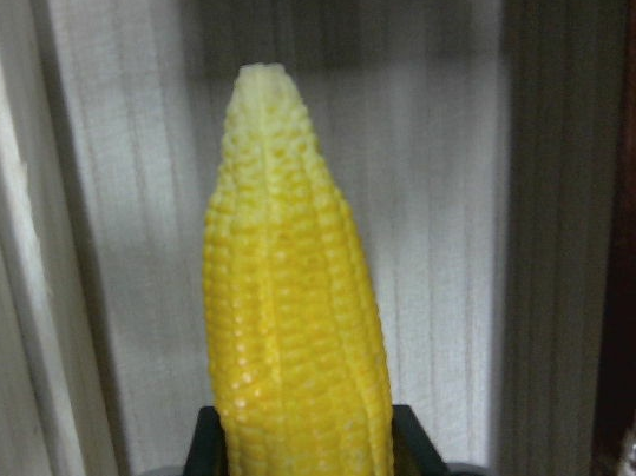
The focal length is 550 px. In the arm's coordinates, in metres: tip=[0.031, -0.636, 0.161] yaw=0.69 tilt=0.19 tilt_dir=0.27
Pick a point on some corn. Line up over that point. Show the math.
Corn: pixel (296, 348)
Going straight down, the gripper lands at: (304, 437)
Gap right in the picture ≈ -0.007 m
Gap up in the picture ≈ 0.037 m
Picture right, in the arm's axes = (cos(yaw), sin(yaw)) = (cos(0.69), sin(0.69)) = (0.771, 0.637)
Picture up, in the arm's axes = (-sin(yaw), cos(yaw)) = (-0.637, 0.771)
Move = gap right · picture right + gap up · picture up = -0.007 · (0.771, 0.637) + 0.037 · (-0.637, 0.771) = (-0.029, 0.024) m
New position = tip + move = (0.031, -0.636) + (-0.029, 0.024) = (0.002, -0.612) m
Length of the move = √((-0.029)² + 0.024²) = 0.038 m
Already lined up (within 0.02 m)? 0.038 ≥ 0.02, so no
